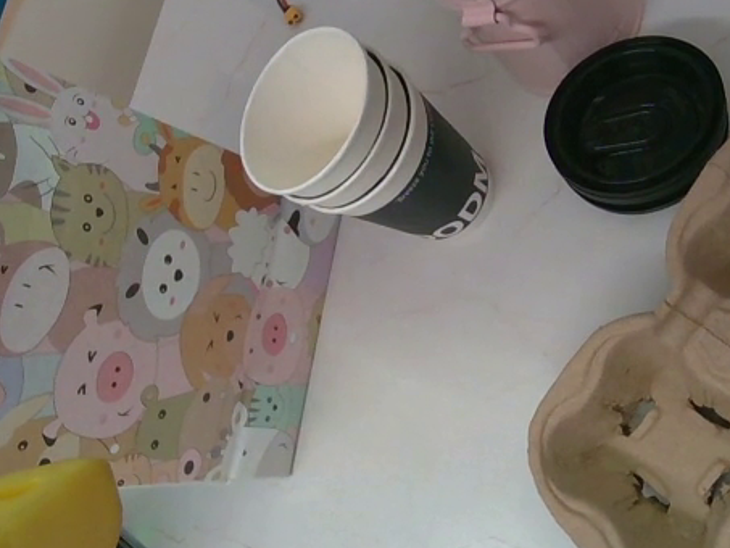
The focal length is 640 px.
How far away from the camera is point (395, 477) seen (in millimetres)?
406

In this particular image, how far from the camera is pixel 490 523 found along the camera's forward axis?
0.357 metres

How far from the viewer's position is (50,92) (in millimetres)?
320

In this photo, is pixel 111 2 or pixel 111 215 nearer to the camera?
pixel 111 215

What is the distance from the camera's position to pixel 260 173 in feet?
1.089

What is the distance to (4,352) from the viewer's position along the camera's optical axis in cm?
30.2

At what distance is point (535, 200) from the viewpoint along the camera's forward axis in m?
0.381

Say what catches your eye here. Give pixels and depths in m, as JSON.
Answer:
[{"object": "animal-print bag", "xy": [120, 315], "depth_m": 0.345}]

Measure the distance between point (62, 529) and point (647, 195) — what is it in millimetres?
285

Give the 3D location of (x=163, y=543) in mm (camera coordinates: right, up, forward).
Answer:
(-165, -223, 539)

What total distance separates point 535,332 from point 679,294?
110 millimetres

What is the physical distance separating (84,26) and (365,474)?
612 millimetres

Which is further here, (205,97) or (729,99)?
(205,97)

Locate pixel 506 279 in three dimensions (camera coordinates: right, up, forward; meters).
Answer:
(0.087, -0.003, 0.383)

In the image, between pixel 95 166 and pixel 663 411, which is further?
pixel 95 166

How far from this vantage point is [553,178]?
14.80 inches

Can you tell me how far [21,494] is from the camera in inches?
3.30

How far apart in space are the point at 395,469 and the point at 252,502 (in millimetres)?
136
